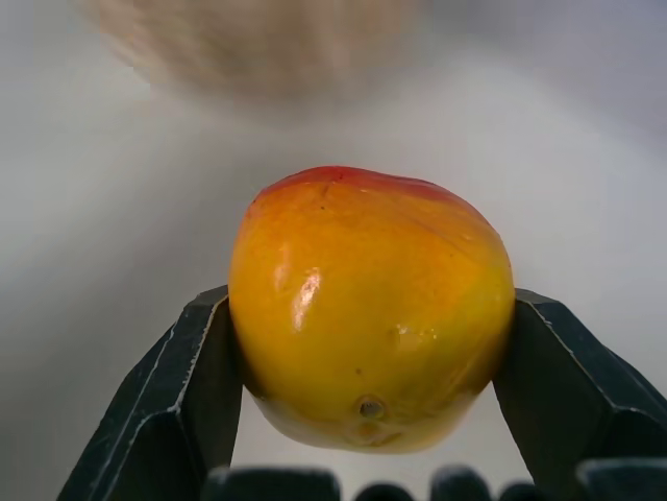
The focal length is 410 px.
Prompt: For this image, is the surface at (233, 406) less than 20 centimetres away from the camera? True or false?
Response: True

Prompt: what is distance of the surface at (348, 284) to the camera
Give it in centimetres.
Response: 7 centimetres

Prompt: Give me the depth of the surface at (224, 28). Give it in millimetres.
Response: 177 millimetres

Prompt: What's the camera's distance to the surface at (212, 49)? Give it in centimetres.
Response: 19 centimetres

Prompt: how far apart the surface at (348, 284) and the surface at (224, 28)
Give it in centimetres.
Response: 16 centimetres

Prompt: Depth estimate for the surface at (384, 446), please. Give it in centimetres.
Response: 8 centimetres

